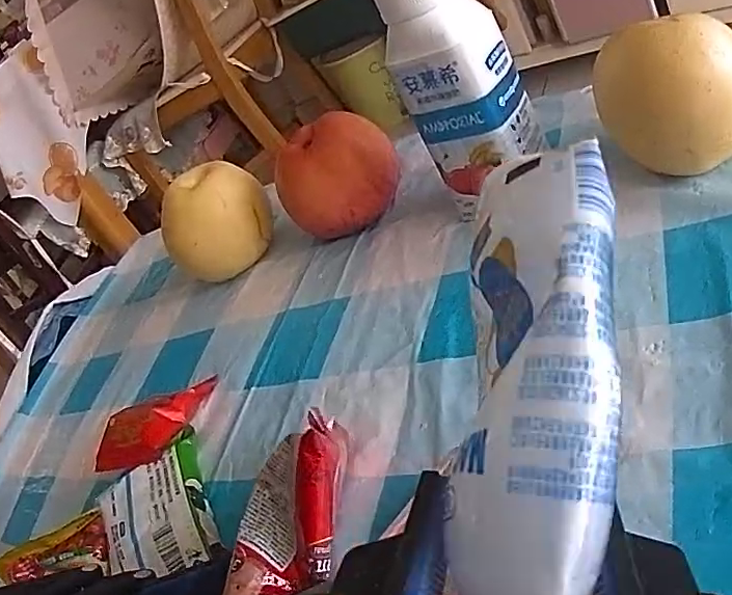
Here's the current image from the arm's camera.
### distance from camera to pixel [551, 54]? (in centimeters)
Somewhere near 128.7 centimeters.

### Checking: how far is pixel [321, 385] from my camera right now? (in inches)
Estimated at 12.0 inches.

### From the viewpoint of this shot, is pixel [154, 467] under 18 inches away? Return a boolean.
True

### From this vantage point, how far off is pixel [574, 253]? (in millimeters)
97 millimeters, roughly.

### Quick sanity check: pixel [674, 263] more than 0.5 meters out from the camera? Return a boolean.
False

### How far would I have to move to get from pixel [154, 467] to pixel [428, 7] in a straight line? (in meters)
Straight line: 0.251 meters.

